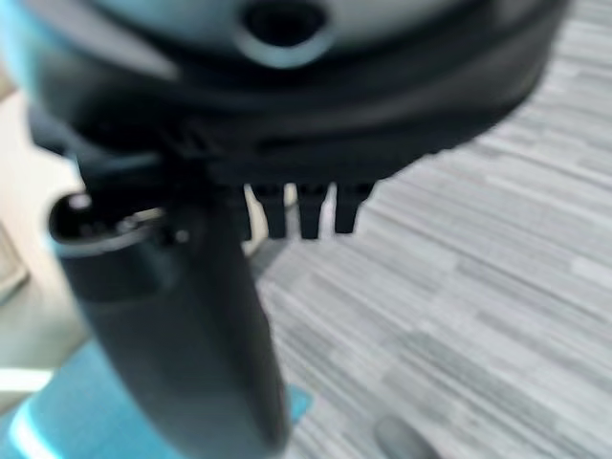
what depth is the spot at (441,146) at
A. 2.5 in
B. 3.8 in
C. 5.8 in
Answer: A
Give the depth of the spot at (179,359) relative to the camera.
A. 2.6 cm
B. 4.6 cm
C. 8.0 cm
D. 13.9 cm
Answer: C
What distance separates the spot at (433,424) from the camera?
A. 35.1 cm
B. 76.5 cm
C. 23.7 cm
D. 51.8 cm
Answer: D
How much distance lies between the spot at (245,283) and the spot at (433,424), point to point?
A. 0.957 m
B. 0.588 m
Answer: B
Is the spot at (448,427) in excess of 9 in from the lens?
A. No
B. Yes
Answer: B
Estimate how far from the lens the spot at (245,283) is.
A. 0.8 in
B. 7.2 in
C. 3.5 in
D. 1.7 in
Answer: C
